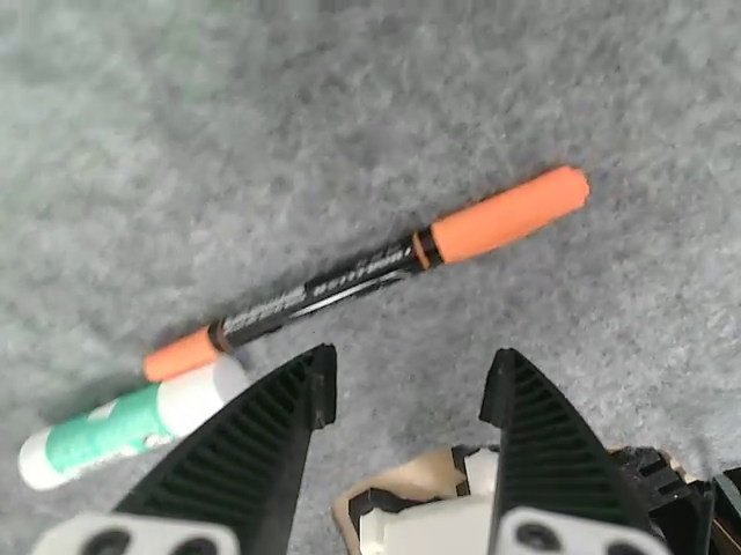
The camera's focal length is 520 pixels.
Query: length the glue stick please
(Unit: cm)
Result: roughly 8.4cm
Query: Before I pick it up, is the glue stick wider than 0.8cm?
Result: yes
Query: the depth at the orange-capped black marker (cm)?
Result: roughly 14.8cm
